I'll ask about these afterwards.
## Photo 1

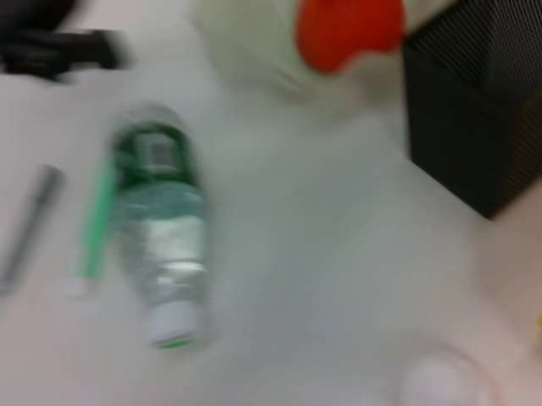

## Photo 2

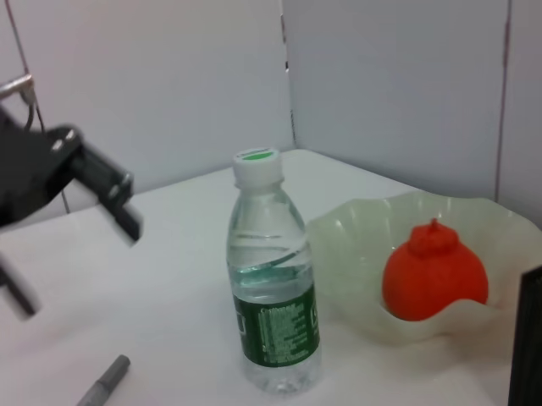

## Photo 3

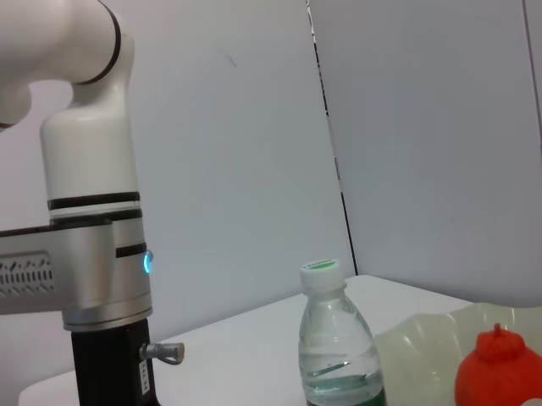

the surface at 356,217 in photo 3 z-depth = 0.936 m
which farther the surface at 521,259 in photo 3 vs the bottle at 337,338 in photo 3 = the surface at 521,259 in photo 3
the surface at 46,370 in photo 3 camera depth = 0.759 m
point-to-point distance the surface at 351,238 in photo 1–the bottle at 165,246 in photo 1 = 0.134 m
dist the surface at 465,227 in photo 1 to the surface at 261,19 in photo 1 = 0.268 m
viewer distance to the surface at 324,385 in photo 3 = 0.361 m
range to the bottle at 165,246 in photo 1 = 0.368 m
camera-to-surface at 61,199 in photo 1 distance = 0.426 m
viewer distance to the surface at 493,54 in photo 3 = 0.620 m
